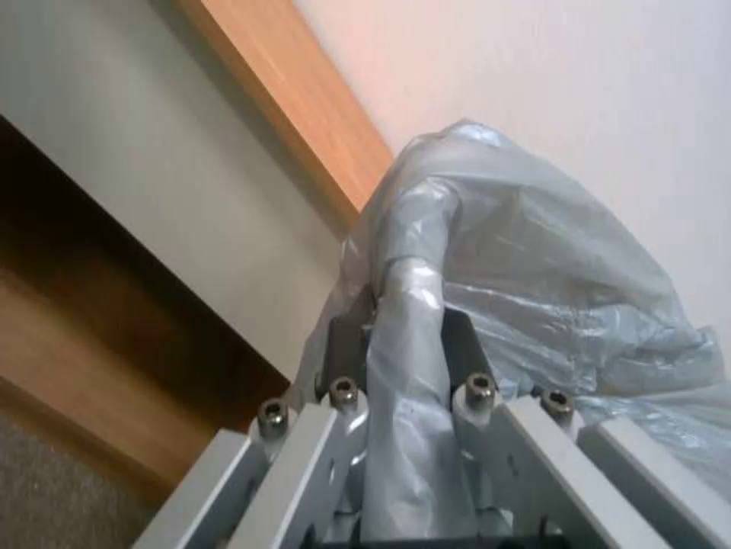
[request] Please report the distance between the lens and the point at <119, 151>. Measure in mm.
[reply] Its depth is about 296 mm.
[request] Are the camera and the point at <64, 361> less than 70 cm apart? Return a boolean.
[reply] True
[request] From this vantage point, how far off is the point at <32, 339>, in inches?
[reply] Somewhere near 16.8 in.
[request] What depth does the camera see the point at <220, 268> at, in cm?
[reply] Around 34.7 cm.
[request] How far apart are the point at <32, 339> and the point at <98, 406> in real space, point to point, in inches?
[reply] About 3.6 in apart.
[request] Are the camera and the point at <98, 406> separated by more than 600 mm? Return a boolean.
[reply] False
